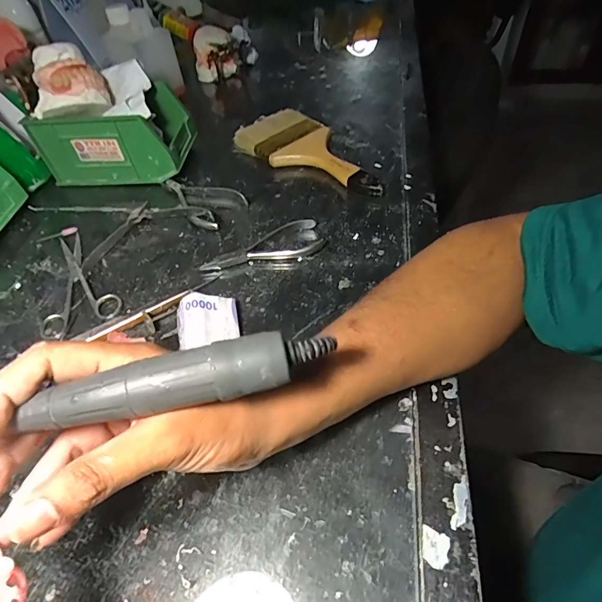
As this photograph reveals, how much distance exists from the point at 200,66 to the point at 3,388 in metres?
0.713

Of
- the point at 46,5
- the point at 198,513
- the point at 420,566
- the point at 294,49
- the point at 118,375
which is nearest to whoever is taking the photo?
the point at 118,375

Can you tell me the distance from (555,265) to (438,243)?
77 millimetres

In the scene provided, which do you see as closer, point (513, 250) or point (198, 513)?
point (198, 513)

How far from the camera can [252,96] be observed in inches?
29.39

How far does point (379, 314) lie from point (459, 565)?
0.153 metres

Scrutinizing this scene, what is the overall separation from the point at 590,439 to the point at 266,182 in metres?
1.025

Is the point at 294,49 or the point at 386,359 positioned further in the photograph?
the point at 294,49

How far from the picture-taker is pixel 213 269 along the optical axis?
0.408 metres

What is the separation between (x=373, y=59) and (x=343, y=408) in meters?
0.704

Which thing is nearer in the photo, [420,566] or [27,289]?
[420,566]

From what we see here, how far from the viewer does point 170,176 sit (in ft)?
1.672

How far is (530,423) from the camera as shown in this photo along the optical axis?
3.366ft

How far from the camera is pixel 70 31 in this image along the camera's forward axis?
0.705 meters

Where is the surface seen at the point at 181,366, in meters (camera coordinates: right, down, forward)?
(-0.055, 0.030, 0.187)

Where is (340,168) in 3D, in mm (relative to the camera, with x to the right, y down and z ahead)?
(47, -159, 490)

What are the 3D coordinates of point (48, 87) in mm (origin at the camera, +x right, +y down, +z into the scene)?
(-281, -237, 454)

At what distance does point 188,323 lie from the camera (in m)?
0.332

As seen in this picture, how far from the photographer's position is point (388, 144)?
0.540 meters

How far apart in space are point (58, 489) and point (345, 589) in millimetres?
165

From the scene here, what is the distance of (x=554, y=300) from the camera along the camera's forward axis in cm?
27.7

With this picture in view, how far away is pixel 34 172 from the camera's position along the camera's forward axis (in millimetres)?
508

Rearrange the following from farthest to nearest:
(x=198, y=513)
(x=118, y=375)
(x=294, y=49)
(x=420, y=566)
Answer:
(x=294, y=49)
(x=198, y=513)
(x=420, y=566)
(x=118, y=375)
